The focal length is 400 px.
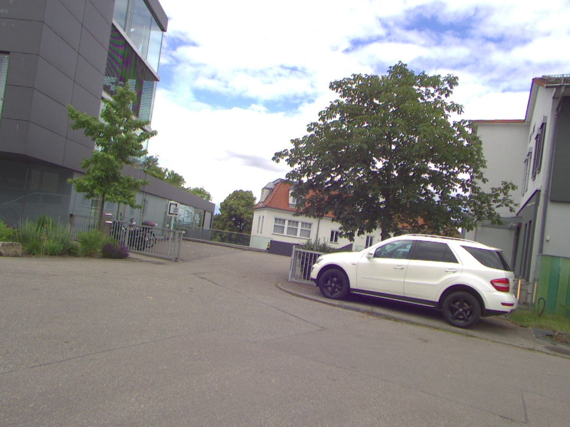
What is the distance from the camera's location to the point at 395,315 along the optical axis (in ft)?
28.4

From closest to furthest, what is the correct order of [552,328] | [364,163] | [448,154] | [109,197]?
1. [552,328]
2. [448,154]
3. [109,197]
4. [364,163]

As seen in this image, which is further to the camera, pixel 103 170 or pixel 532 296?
pixel 532 296

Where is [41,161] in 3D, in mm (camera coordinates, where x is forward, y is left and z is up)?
(14512, 8811, 1804)

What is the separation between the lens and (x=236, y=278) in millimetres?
12040

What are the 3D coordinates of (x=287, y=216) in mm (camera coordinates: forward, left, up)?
(39914, -204, -348)

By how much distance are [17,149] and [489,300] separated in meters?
14.4

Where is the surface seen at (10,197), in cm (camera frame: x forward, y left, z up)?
(1655, 1135, 64)

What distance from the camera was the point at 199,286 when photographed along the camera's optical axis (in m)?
9.31

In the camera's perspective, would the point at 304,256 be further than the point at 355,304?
Yes

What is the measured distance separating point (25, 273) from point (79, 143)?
10.3m

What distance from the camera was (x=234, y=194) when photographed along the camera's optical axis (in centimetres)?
7237

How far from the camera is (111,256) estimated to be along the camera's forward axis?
489 inches

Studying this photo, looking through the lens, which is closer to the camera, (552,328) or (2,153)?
(552,328)

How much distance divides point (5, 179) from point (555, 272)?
20.4 metres

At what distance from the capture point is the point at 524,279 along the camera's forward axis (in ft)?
47.8

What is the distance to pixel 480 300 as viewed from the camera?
327 inches

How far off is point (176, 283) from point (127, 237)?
6945 millimetres

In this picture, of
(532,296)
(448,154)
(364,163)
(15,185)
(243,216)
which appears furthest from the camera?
(243,216)

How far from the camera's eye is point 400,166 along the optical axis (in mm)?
12585

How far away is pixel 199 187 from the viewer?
74141 millimetres

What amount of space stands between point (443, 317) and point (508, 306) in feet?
5.29

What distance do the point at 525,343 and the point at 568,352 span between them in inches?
28.8
